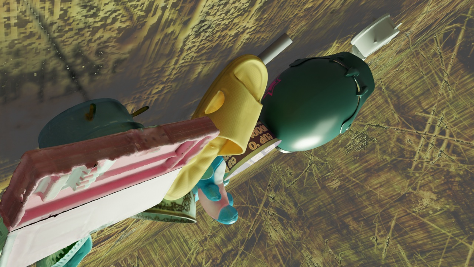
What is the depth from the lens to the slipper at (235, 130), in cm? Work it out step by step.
Edges: (239, 57), (183, 196)
Physical span across the view ≈ 23.2 cm
Span in the image = √((239 − 183)² + (196 − 57)²) = 150 px
Focal length ≈ 340 px
Depth = focal length × physical span / span in the image = 340 × 23.2 / 150 = 52.6 cm
